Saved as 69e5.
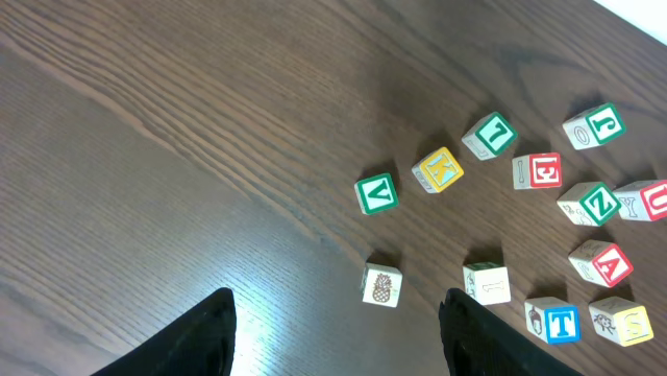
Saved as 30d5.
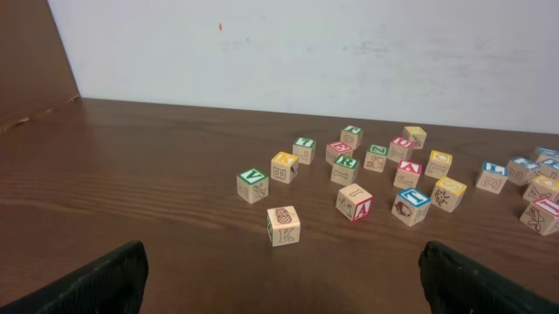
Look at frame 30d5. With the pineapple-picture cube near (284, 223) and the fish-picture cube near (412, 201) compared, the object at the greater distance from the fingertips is the fish-picture cube.
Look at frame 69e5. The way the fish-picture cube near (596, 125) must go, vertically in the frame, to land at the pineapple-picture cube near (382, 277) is down.
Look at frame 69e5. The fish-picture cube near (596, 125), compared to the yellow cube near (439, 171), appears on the right side in the image.
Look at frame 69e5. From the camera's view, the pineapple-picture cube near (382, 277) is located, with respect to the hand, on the right.
